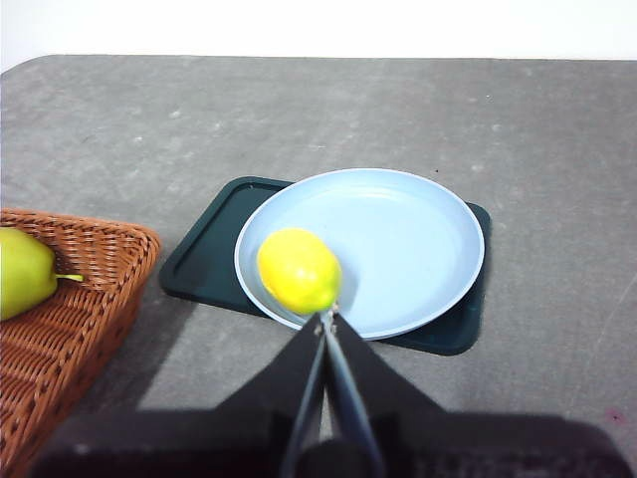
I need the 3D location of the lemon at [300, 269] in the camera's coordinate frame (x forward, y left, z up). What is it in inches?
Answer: (12.0, 0.7, -0.9)
